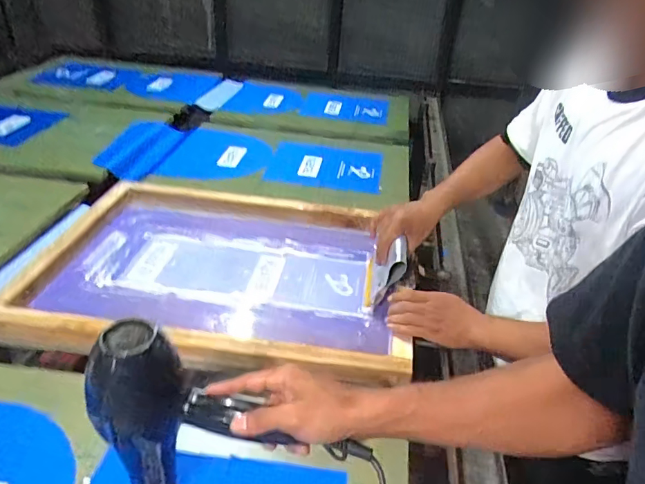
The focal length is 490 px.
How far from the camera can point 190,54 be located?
254.1 centimetres

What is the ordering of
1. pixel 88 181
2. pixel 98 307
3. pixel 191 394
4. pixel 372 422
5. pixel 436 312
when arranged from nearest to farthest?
pixel 372 422 → pixel 191 394 → pixel 436 312 → pixel 98 307 → pixel 88 181

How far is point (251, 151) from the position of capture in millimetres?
1446

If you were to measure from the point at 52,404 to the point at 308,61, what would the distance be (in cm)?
209.3

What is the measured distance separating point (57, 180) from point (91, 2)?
1.588 m

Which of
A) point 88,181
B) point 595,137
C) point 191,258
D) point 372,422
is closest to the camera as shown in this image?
point 372,422

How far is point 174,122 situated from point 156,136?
429 millimetres

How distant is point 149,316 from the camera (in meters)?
0.854

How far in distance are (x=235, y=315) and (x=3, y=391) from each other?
1.092 ft

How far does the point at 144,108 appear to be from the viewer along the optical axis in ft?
5.920

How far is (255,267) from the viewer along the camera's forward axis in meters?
0.953

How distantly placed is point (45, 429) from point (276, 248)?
19.61 inches

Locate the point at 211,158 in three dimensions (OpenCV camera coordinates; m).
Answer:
(-0.325, -0.245, 1.474)

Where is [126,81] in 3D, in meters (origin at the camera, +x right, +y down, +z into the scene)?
(-0.705, -0.583, 1.840)

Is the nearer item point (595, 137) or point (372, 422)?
point (372, 422)

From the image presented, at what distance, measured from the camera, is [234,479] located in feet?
1.963

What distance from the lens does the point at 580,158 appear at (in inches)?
25.12

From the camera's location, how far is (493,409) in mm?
429

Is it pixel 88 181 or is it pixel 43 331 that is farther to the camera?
pixel 88 181

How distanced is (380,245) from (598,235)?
383mm

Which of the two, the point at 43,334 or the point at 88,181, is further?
the point at 88,181

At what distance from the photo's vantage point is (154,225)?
40.25 inches

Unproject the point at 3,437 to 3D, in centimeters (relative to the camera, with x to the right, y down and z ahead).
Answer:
(-39.4, 24.3, 64.3)
